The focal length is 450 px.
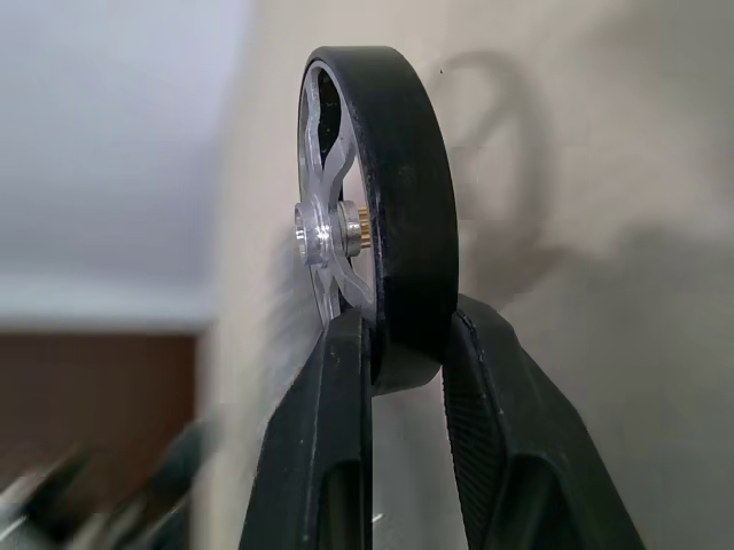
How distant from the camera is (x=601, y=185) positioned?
9.7 centimetres

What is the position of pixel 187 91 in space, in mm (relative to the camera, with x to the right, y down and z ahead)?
(-314, -333, 811)

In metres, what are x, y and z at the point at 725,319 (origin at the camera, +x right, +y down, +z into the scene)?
(0.061, 0.007, 0.074)

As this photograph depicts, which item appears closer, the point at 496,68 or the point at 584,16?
the point at 584,16

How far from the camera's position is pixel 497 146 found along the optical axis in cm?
12.8

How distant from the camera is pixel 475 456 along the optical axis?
0.069 m

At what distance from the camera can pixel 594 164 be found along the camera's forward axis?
0.326 ft

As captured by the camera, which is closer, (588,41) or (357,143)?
(357,143)

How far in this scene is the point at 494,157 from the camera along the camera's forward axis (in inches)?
5.07

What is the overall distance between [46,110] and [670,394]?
40.31 inches

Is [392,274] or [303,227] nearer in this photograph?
[392,274]

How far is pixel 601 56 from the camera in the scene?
0.328ft

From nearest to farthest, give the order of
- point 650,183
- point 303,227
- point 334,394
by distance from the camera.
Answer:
1. point 334,394
2. point 650,183
3. point 303,227

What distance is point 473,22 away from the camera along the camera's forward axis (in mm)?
140

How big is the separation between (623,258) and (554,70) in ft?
0.173

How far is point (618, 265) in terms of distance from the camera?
0.301 ft

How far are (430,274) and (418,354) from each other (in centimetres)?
1.6

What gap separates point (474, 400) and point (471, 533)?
22 millimetres

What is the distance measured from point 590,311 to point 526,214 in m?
0.031

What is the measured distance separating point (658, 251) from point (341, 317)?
0.201ft

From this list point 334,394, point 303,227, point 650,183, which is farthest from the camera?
point 303,227

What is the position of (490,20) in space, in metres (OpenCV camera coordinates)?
(0.038, -0.076, 0.134)

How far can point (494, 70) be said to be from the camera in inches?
5.19
